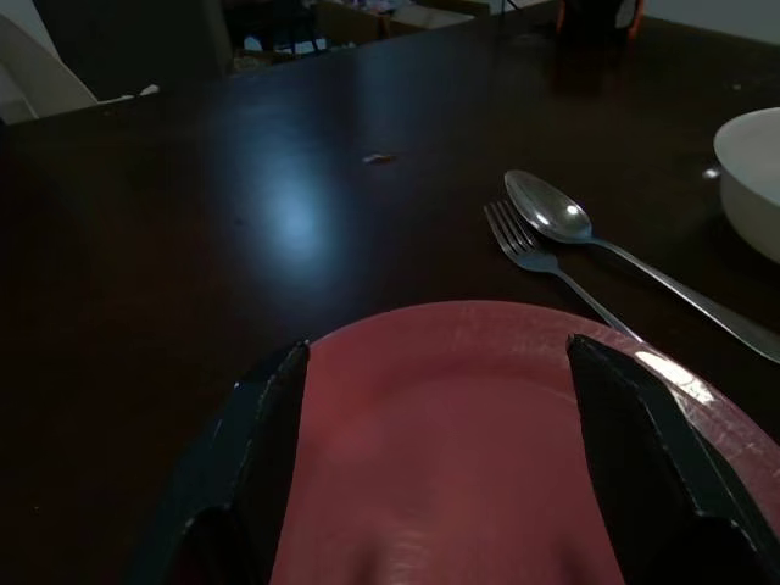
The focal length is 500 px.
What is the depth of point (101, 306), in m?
0.273
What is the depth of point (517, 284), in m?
0.274
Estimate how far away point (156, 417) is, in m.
0.218
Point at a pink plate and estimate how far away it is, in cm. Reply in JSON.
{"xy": [443, 472], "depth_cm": 18.2}
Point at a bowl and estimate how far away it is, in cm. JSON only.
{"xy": [748, 139], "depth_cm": 29.0}
